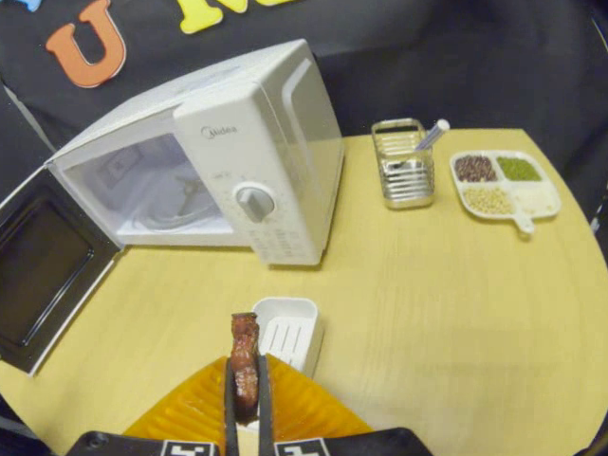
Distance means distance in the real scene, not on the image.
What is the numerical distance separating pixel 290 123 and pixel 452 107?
1.730ft

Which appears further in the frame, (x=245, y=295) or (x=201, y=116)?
(x=245, y=295)

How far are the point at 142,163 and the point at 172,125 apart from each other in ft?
1.24

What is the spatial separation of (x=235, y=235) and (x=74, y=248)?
0.31 m

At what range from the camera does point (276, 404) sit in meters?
0.09

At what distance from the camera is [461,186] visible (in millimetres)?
417

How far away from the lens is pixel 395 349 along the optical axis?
274 mm

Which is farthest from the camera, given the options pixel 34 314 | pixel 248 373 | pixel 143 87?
pixel 143 87

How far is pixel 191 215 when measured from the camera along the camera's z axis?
1.501ft

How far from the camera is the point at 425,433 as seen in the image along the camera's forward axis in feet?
0.64

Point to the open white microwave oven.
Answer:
[193, 176]

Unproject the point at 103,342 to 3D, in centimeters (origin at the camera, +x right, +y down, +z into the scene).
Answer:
(-29.2, 19.9, 35.4)

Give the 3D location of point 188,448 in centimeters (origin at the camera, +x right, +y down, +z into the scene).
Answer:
(-2.6, 6.5, 5.5)

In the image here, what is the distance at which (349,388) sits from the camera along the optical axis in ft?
0.83

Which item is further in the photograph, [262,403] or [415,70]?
[415,70]

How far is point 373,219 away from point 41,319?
1.900ft

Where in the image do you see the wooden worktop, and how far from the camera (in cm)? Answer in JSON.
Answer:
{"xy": [458, 319], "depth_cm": 28.1}

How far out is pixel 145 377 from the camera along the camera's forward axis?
297 mm

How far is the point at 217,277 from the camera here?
411 millimetres
